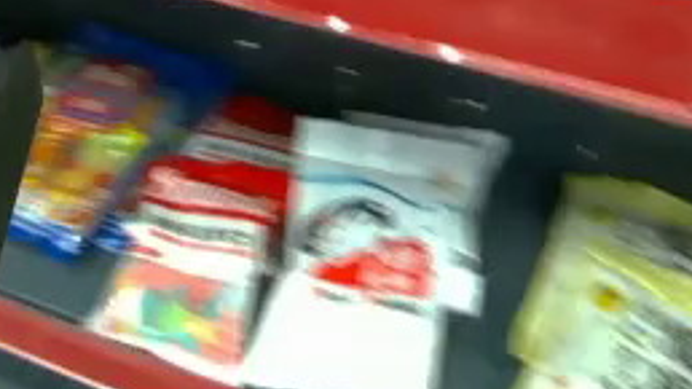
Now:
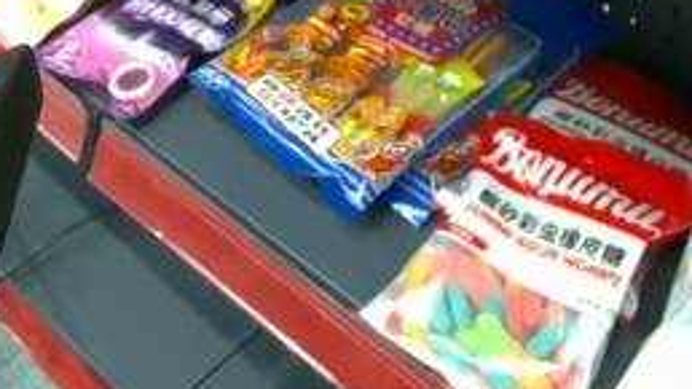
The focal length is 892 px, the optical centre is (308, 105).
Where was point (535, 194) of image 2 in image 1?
[189, 209]
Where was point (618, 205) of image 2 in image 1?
[243, 202]
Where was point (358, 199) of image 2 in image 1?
[72, 247]
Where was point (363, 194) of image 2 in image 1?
[76, 242]
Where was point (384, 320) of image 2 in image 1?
[102, 325]
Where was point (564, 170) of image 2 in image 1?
[204, 186]
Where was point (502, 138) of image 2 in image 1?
[161, 175]
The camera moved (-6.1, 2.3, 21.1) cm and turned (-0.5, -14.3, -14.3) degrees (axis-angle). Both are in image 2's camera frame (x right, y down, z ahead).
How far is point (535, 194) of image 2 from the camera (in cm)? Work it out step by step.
Match in image 1: (189, 209)
Lens distortion: small
Without the rotation = (189, 209) rotated by (0.5, 14.3, 14.3) degrees = (390, 196)
Shift in x = 390 − 535 = -145 px
Pixels from centre = 390 − 308 = 82 px
Depth = (focal length × move right − pixels from centre × move ahead) / shift = (892 × (-6.1) − 82 × 21.1) / (-145) = (-5441.2 − 1730.2) / (-145) = -7171.4 / (-145) = 49.5 cm
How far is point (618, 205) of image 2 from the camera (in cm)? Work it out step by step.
Match in image 1: (243, 202)
Lens distortion: small
Without the rotation = (243, 202) rotated by (0.5, 14.3, 14.3) degrees = (444, 204)
Shift in x = 444 − 618 = -174 px
Pixels from centre = 444 − 308 = 136 px
Depth = (focal length × move right − pixels from centre × move ahead) / shift = (892 × (-6.1) − 136 × 21.1) / (-174) = (-5441.2 − 2869.6) / (-174) = -8310.8 / (-174) = 47.8 cm
